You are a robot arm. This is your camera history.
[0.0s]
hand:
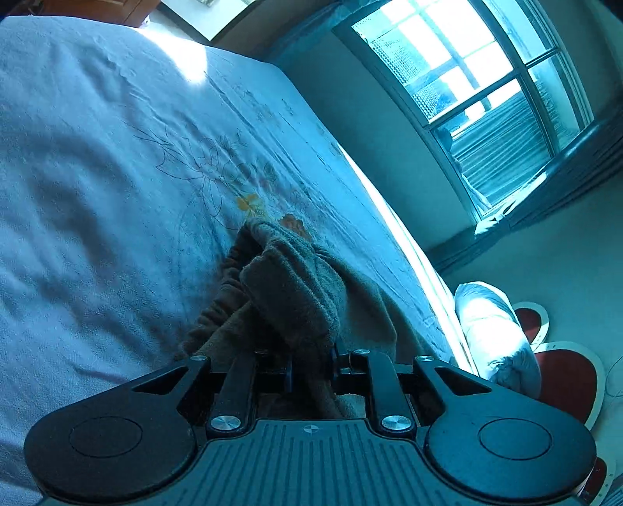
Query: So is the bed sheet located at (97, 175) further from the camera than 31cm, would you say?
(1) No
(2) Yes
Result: (1)
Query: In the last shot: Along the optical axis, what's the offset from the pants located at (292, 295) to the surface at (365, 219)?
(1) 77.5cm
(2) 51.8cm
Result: (2)
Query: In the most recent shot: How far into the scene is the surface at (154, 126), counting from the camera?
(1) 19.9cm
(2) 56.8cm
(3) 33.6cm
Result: (1)
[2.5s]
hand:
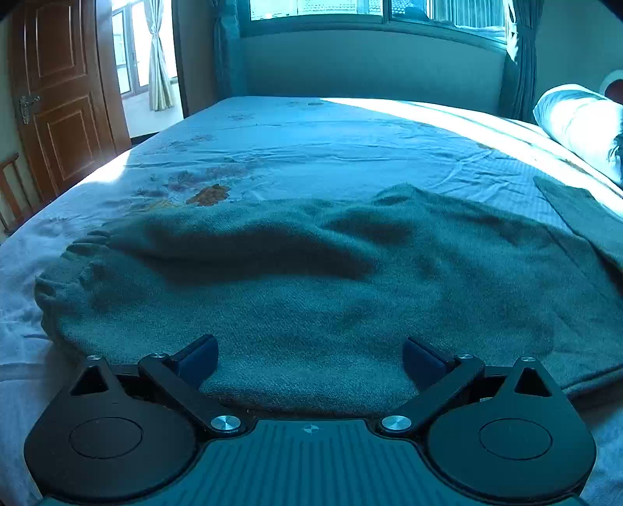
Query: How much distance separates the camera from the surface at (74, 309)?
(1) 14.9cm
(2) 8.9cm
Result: (1)
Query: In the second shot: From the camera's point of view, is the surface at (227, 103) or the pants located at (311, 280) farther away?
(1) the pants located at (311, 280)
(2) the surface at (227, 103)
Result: (2)
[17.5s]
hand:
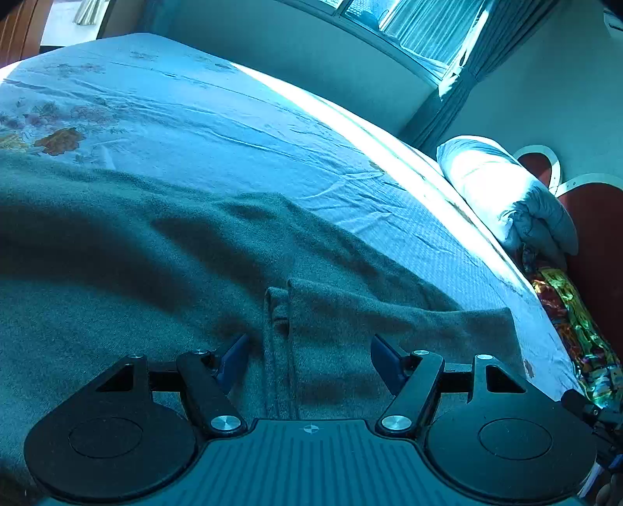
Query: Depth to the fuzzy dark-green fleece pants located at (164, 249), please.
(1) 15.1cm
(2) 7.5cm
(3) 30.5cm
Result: (1)
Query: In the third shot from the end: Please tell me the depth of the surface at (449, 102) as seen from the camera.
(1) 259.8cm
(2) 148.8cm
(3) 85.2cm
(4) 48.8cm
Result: (2)
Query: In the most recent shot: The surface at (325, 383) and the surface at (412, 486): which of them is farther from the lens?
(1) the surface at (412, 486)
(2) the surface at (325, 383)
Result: (2)
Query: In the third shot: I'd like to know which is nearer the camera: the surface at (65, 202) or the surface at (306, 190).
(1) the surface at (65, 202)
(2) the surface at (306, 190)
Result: (1)
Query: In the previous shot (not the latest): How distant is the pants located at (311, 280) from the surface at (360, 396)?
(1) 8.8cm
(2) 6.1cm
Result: (1)
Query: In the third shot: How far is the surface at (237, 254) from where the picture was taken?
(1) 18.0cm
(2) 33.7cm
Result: (1)
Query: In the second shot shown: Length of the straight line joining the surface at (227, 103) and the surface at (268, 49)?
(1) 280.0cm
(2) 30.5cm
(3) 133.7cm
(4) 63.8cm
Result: (4)
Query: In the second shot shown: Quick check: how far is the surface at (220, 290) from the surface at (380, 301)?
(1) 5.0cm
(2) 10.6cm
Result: (2)
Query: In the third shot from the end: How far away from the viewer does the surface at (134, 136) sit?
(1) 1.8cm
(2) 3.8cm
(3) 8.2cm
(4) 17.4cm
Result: (4)
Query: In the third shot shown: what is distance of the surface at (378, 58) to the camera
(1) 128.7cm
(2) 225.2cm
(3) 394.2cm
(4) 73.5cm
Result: (1)
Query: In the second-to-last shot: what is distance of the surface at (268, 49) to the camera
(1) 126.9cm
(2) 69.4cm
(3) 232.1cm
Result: (1)
